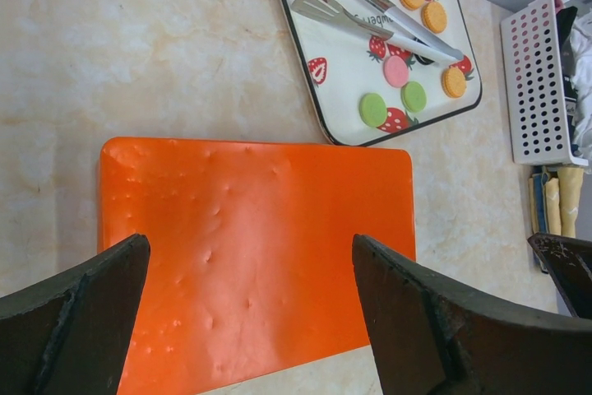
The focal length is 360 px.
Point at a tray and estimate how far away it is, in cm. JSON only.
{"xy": [353, 77], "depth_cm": 46.3}
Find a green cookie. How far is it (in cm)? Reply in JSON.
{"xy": [372, 106], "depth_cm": 46.7}
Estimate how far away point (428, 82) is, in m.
0.54
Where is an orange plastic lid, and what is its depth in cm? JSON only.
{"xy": [249, 211], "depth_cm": 30.3}
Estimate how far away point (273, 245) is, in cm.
31.0
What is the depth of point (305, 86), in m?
0.43
